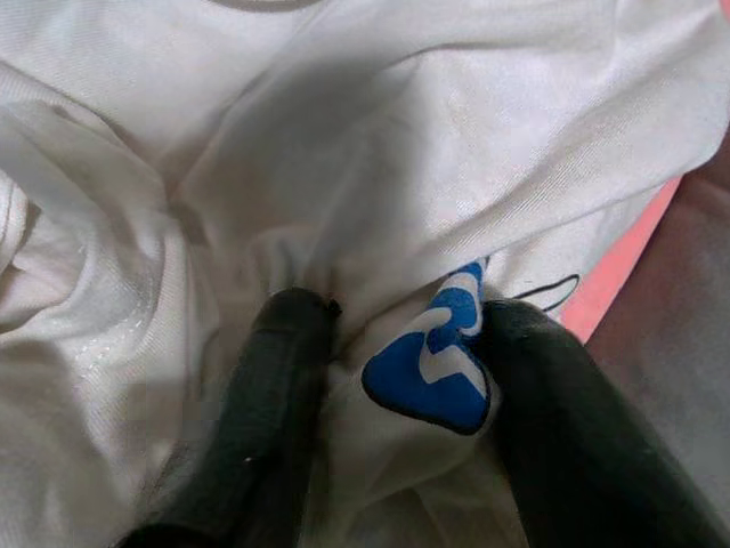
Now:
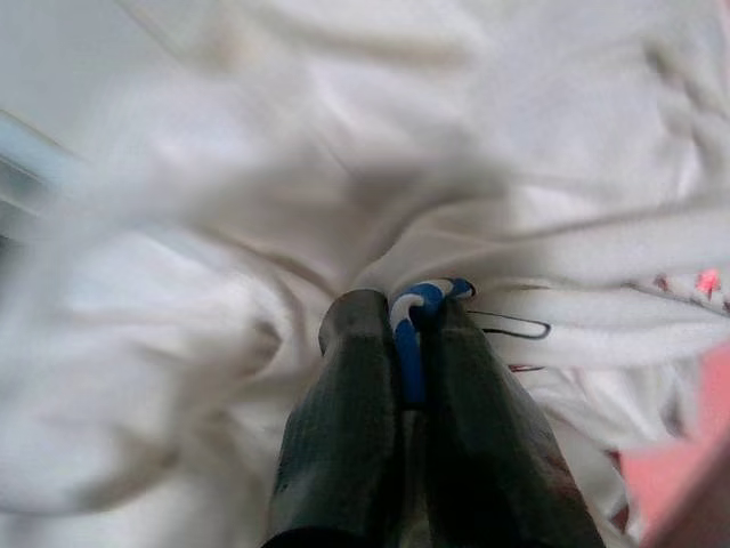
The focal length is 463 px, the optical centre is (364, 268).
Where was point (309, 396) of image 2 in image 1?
on the gripper
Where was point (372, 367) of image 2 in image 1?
on the gripper
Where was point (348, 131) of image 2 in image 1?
out of view
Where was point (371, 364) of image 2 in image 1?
on the gripper
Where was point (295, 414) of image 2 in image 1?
on the gripper
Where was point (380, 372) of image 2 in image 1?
on the gripper
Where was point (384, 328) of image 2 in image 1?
on the gripper
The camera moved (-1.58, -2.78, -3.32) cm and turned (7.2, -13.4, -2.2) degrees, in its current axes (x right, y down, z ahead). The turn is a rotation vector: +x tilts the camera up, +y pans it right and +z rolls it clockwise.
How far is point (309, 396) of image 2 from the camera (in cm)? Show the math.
Same point in image 1: it moves with the camera, so can't triangulate
Estimated depth ≈ 6.7 cm
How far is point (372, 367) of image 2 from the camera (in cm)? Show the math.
Same point in image 1: it moves with the camera, so can't triangulate
Estimated depth ≈ 6.7 cm
